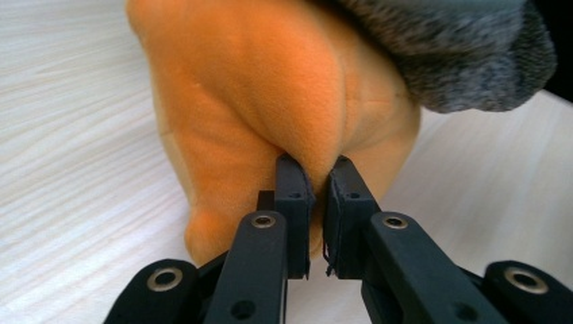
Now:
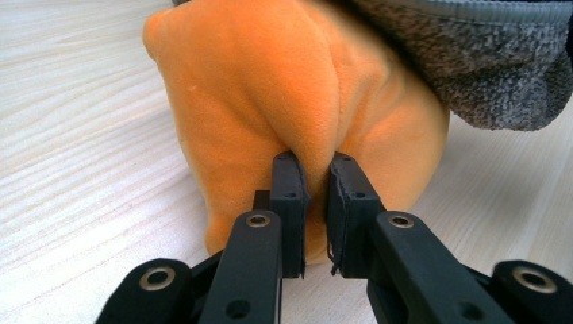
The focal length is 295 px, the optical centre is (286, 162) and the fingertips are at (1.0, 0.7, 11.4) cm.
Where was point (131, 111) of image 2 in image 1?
[112, 142]
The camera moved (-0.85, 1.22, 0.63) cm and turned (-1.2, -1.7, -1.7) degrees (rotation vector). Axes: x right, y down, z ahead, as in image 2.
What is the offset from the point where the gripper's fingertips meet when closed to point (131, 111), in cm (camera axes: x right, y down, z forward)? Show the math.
Same point in image 1: (112, 142)
Lens distortion: small
With the camera's turn undone = (112, 142) rotated by (1.2, 1.7, 1.7) degrees = (124, 131)
Shift in y = 131 - 111 = 20 px
Pixels from centre = 131 - 162 = -31 px
Depth = (focal length * move down - pixels from centre * move ahead) / shift = (295 * 1.22 - (-31) * 0.63) / 20 = (359.9 - (-19.53)) / 20 = 379.43 / 20 = 19.0 cm
Right of the camera = (x - centre x) * depth / focal length = (131 - 286) * 19.0 / 295 = -10.0 cm
Down from the camera = (y - centre y) * depth / focal length = (111 - 162) * 19.0 / 295 = -3.3 cm
Offset = (right, down, depth) - fingertips = (-10.0, -3.3, 19.0) - (1.0, 0.7, 11.4) = (-11.0, -4.0, 7.6) cm
Between the fingers? no
